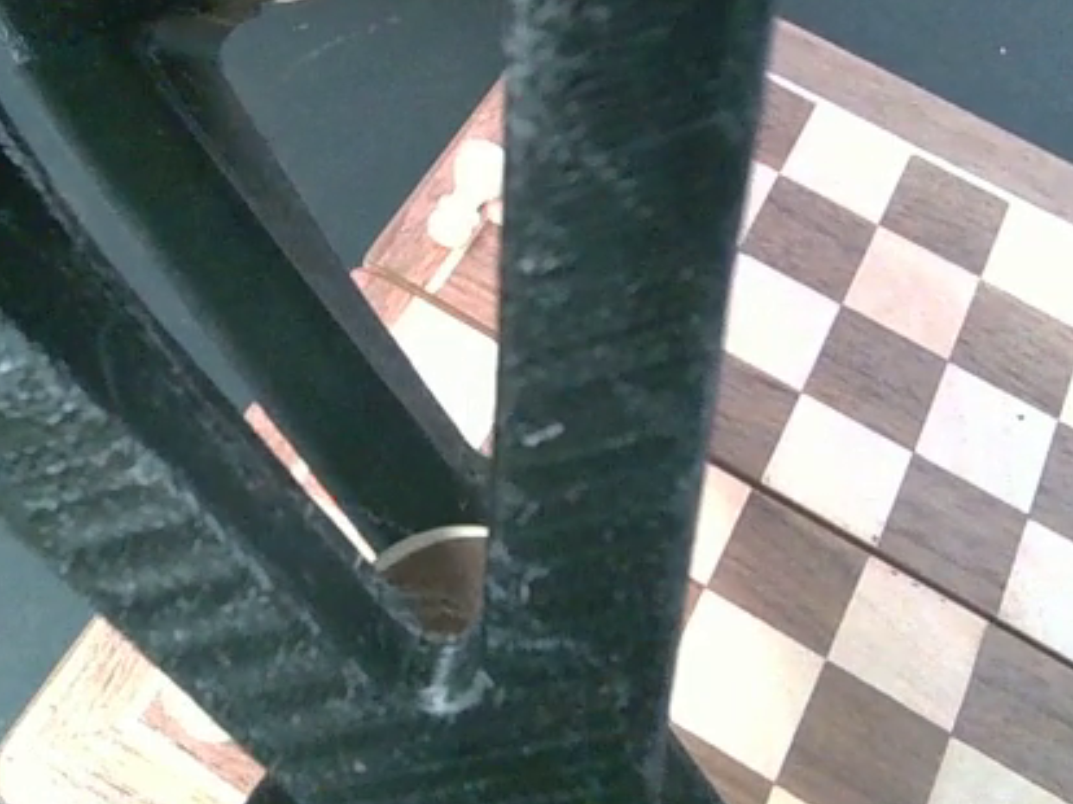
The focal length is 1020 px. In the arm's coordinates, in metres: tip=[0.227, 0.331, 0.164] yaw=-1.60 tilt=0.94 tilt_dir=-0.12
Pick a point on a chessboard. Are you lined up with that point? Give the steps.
Chessboard: at (983, 678)
Going straight down, the gripper lands at: (480, 685)
Gap right in the picture: about 0.130 m
Gap up in the picture: about 0.022 m
Picture right, in the arm's axes = (cos(yaw), sin(yaw)) = (cos(-1.60), sin(-1.60)) = (-0.029, -1.000)
Picture up, in the arm's axes = (-sin(yaw), cos(yaw)) = (1.000, -0.029)
Move = gap right * picture right + gap up * picture up = 0.130 * (-0.029, -1.000) + 0.022 * (1.000, -0.029) = (0.018, -0.131) m
Goal = tip + move = (0.227, 0.331) + (0.018, -0.131) = (0.245, 0.200) m
Length of the move = sqrt(0.018^2 + (-0.131)^2) = 0.132 m
Lined up (within 0.02 m)? 0.132 >= 0.02, so no
